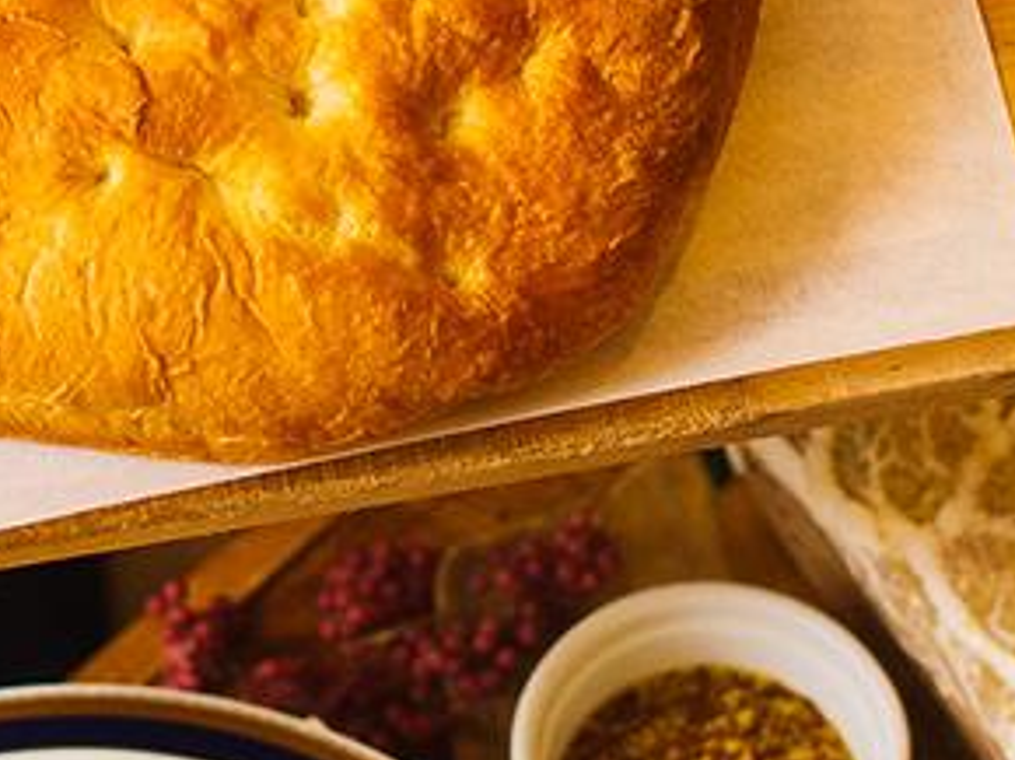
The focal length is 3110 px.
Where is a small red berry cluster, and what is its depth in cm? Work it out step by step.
Position in the image: (393, 635)
Opposite edges: (166, 681), (614, 572)
Size in the image = √((614 − 166)² + (681 − 572)²) = 461 px
Real size ≈ 11.2 cm
Distance = focal length × real size / size in the image = 3110 × 11.2 / 461 = 75.6 cm
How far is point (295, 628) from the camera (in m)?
0.781
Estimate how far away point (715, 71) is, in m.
0.623
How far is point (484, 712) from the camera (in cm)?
75.6
